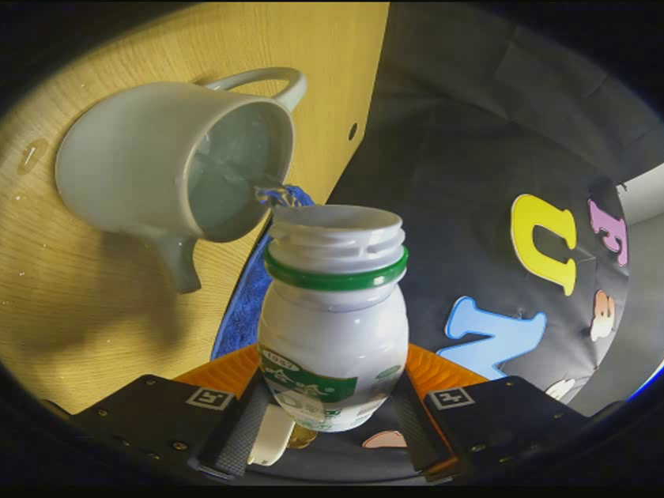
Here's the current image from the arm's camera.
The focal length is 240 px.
Operator: Find the distance between point column 371, row 321 and the camera.
Robot: about 0.079 meters
Operator: Say how far point column 341, row 379 is from point column 320, row 243.
Robot: about 0.058 meters
Operator: Need depth of point column 292, row 265 from the camera.
Robot: about 0.073 meters
Operator: which of point column 413, row 363 and point column 320, row 243 does the camera see from farther away
Robot: point column 413, row 363
Operator: distance from point column 322, row 399 to point column 413, row 363?
Robot: about 0.051 meters
Operator: what depth is point column 322, row 399 at
Robot: about 0.082 meters
Operator: Estimate depth: point column 387, row 386.
Robot: about 0.092 meters
Operator: Looking at this photo, what's the depth of point column 341, row 379?
Robot: about 0.078 meters
